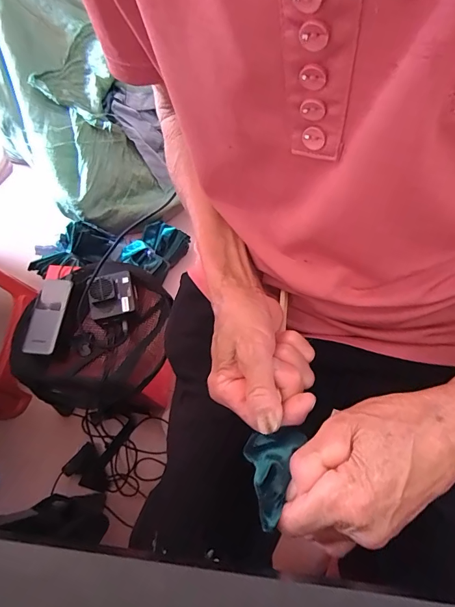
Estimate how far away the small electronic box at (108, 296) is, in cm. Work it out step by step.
Edges: (111, 273), (111, 318)
Real size ≈ 7.5 cm
Apparent size = 318 − 273 = 45 px
Focal length ≈ 370 px
Depth = focal length × real size ÷ apparent size = 370 × 7.5 ÷ 45 = 61.7 cm
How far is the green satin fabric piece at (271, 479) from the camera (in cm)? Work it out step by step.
Edges: (298, 429), (263, 531)
Real size ≈ 6.5 cm
Apparent size = √((298 − 263)² + (531 − 429)²) = 108 px
Depth = focal length × real size ÷ apparent size = 370 × 6.5 ÷ 108 = 22.3 cm
